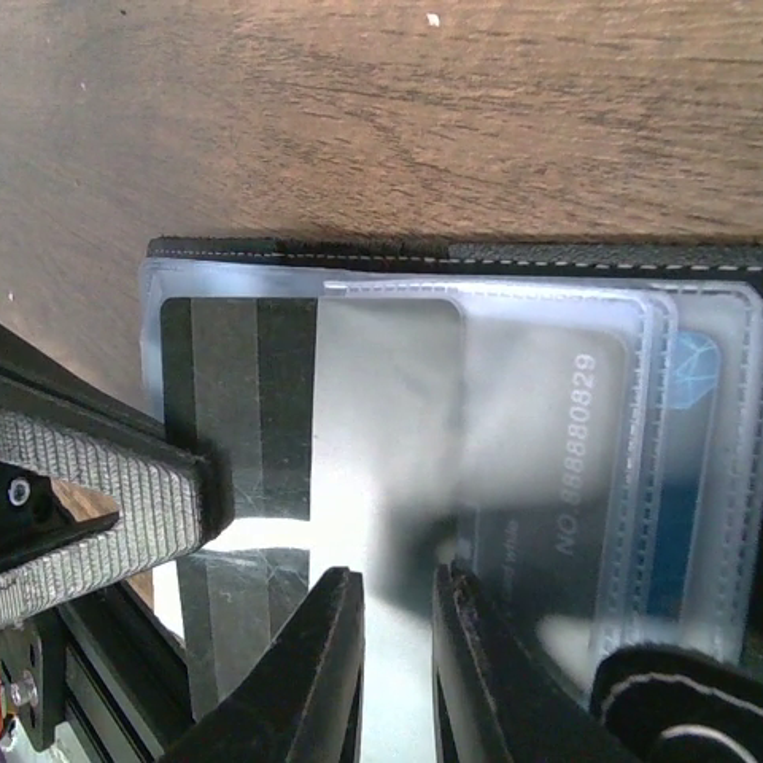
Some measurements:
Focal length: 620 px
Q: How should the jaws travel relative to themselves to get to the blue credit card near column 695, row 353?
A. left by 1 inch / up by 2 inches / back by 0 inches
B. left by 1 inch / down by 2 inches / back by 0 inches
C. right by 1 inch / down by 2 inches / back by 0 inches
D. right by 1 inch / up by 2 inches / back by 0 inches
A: D
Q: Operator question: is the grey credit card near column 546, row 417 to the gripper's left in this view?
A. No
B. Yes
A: A
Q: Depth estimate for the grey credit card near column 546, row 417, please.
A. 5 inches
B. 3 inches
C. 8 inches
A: B
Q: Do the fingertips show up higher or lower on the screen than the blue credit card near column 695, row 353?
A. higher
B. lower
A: B
